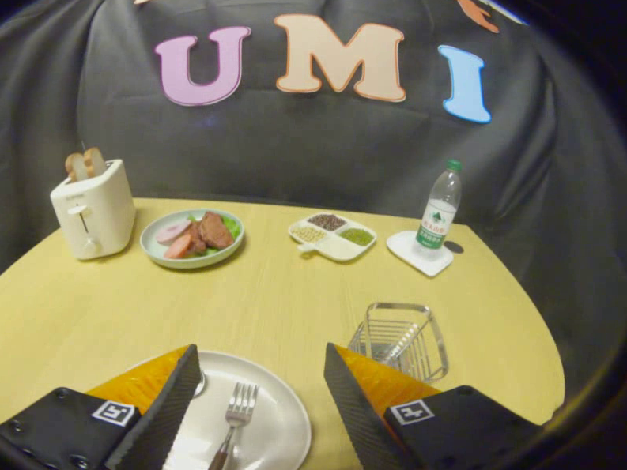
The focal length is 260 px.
### What is the true 3D distance from pixel column 360, row 342 to pixel column 132, row 193? Reply in plain English.
The segment joining pixel column 360, row 342 and pixel column 132, row 193 has a length of 85.5 centimetres.

### What's the distance between pixel column 155, row 98 and pixel column 168, row 152? Reply in plain English.
The distance of pixel column 155, row 98 from pixel column 168, row 152 is about 20.8 centimetres.

### Camera-to-pixel column 155, row 98 range? Reply in plain English.
The range from the camera to pixel column 155, row 98 is 54.8 centimetres.

### whats closer to the camera pixel column 396, row 110 or pixel column 203, row 326
Reply in plain English.
Of pixel column 203, row 326 and pixel column 396, row 110, the one nearer the lens is pixel column 203, row 326.

### Measured from the camera, is pixel column 132, row 193 farther than pixel column 360, row 342?
yes

### what depth is pixel column 168, row 152 at
Reply in plain English.
The distance from the camera to pixel column 168, row 152 comes out to 64.7 centimetres.

